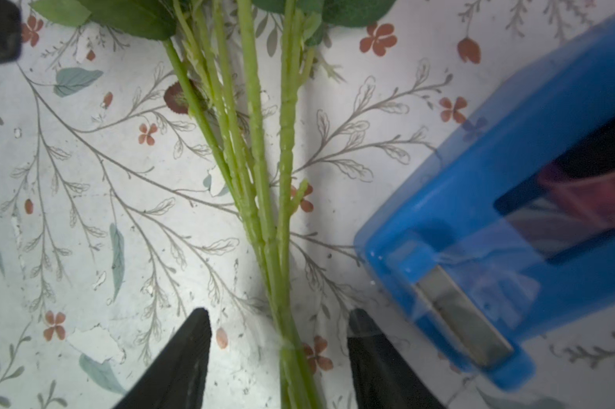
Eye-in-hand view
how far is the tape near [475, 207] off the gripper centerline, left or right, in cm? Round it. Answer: right 6
